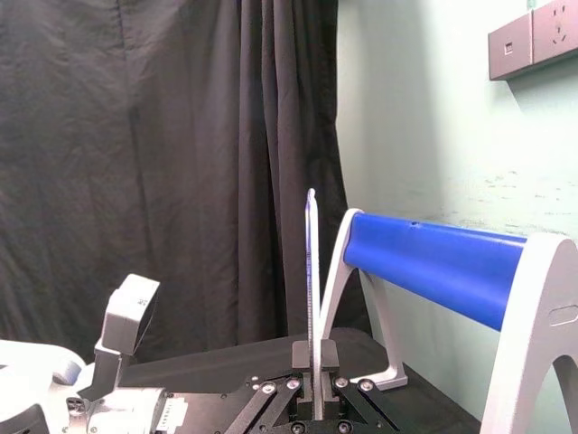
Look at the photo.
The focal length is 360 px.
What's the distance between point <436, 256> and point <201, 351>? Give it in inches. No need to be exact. 41in.
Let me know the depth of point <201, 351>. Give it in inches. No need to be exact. 47in.
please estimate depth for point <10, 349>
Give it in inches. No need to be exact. 13in.
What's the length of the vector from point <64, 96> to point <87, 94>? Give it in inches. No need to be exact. 3in.
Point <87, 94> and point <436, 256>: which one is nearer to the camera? Point <436, 256>.
